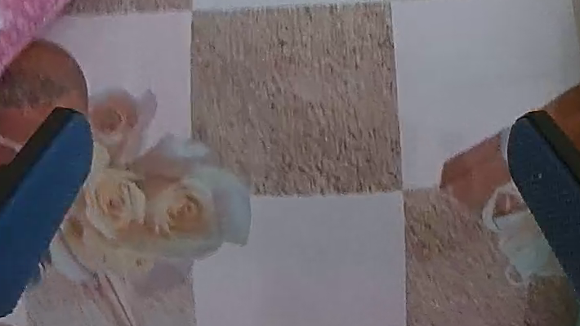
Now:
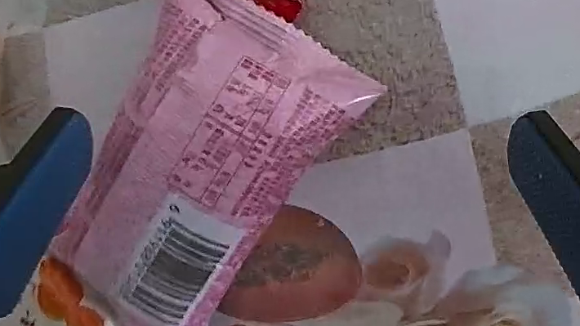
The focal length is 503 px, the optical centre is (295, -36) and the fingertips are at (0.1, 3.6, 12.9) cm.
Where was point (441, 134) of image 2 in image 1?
[170, 10]
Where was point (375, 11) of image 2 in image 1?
out of view
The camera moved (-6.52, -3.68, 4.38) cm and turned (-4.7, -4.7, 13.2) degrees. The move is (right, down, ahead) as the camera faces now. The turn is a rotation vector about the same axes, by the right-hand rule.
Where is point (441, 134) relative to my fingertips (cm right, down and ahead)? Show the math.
Same point in image 1: (170, 10)
Lens distortion: noticeable, but triangulation still works here
With the camera's turn undone = (170, 10) rotated by (4.7, 4.7, -13.2) degrees = (222, -9)
Shift in x = 222 - 441 = -219 px
Pixels from centre = 222 - 295 = -73 px
Depth = (focal length * move right - pixels from centre * move ahead) / shift = (503 * (-6.52) - (-73) * 4.38) / (-219) = (-3279.56 - (-319.74)) / (-219) = -2959.82 / (-219) = 13.5 cm
Right of the camera ~ 4.2 cm
Down from the camera ~ 4.9 cm
From the fingertips = (right, down, depth) - fingertips = (4.2, 4.9, 13.5) - (0.1, 3.6, 12.9) = (4.1, 1.3, 0.6) cm
If I closed now, would that point be between the fingertips? maybe
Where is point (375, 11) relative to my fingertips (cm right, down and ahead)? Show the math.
Same point in image 1: out of view, so can't triangulate
Depth by eye ~ 14.1 cm
Right of the camera = (x - centre x) * depth / focal length = (375 - 295) * 14.1 / 503 = 2.2 cm
Down from the camera = (y - centre y) * depth / focal length = (11 - (-36)) * 14.1 / 503 = 1.3 cm
From the fingertips = (right, down, depth) - fingertips = (2.2, 1.3, 14.1) - (0.1, 3.6, 12.9) = (2.1, -2.3, 1.2) cm
If I closed now, would that point be between the fingertips? no
